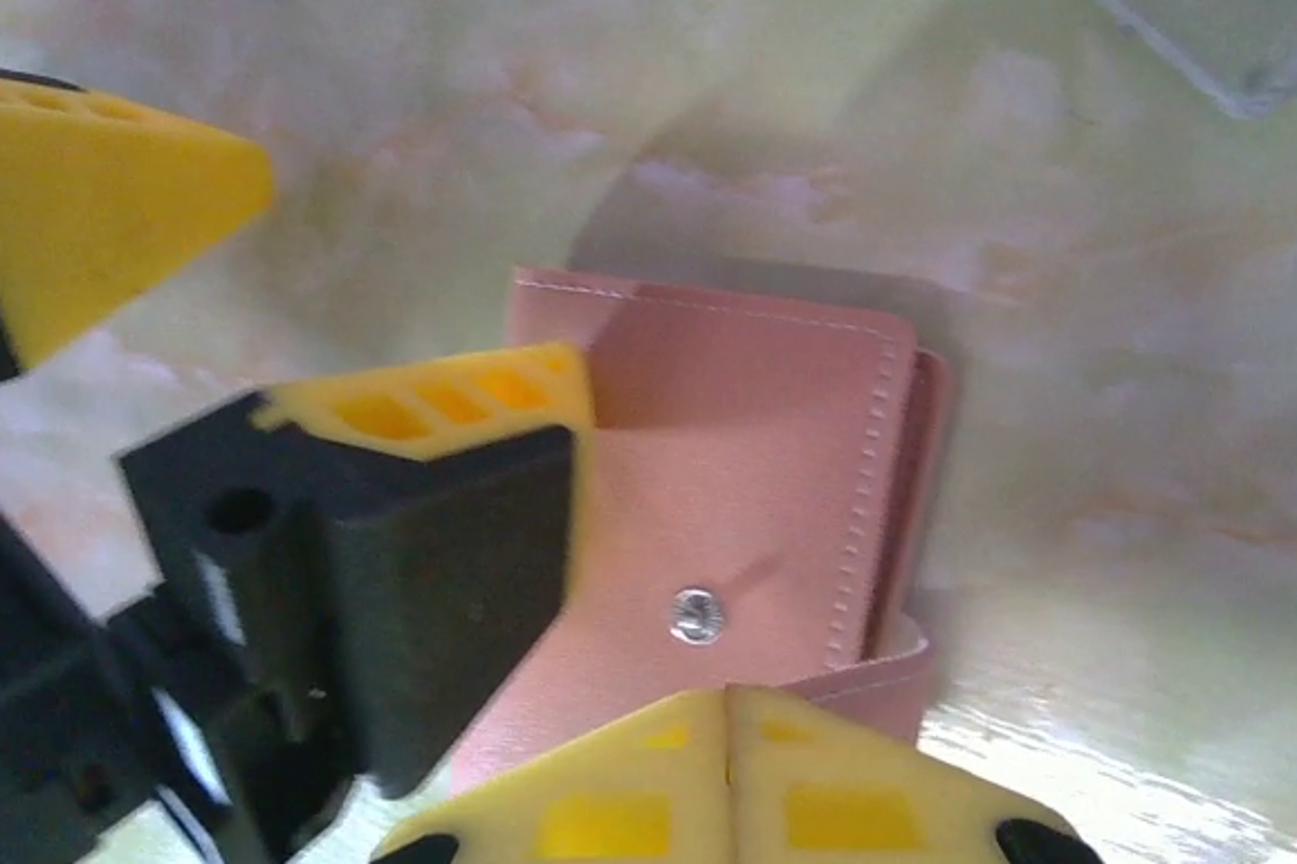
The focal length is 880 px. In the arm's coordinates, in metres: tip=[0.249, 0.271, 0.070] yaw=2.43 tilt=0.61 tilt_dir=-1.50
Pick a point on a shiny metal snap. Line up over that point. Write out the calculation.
Shiny metal snap: pixel (698, 616)
Going straight down, the gripper lands at: (845, 626)
Offset right in the picture ≈ -0.024 m
Offset up in the picture ≈ -0.001 m
Picture right, in the arm's axes = (cos(yaw), sin(yaw)) = (cos(2.43), sin(2.43)) = (-0.757, 0.653)
Picture up, in the arm's axes = (-sin(yaw), cos(yaw)) = (-0.653, -0.757)
Move = offset right × picture right + offset up × picture up = -0.024 × (-0.757, 0.653) + (-0.001) × (-0.653, -0.757) = (0.019, -0.015) m
Goal = tip + move = (0.249, 0.271) + (0.019, -0.015) = (0.268, 0.256) m
Distance to move = √(0.019² + (-0.015)²) = 0.024 m
Lined up before the move (within 0.02 m)? 0.024 ≥ 0.02, so no
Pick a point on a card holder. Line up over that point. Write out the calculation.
Card holder: pixel (759, 443)
Going straight down, the gripper lands at: (845, 626)
Offset right in the picture ≈ -0.014 m
Offset up in the picture ≈ 0.027 m
Picture right, in the arm's axes = (cos(yaw), sin(yaw)) = (cos(2.43), sin(2.43)) = (-0.757, 0.653)
Picture up, in the arm's axes = (-sin(yaw), cos(yaw)) = (-0.653, -0.757)
Move = offset right × picture right + offset up × picture up = -0.014 × (-0.757, 0.653) + 0.027 × (-0.653, -0.757) = (-0.007, -0.030) m
Goal = tip + move = (0.249, 0.271) + (-0.007, -0.030) = (0.242, 0.241) m
Distance to move = √((-0.007)² + (-0.030)²) = 0.031 m
Lined up before the move (within 0.02 m)? 0.031 ≥ 0.02, so no
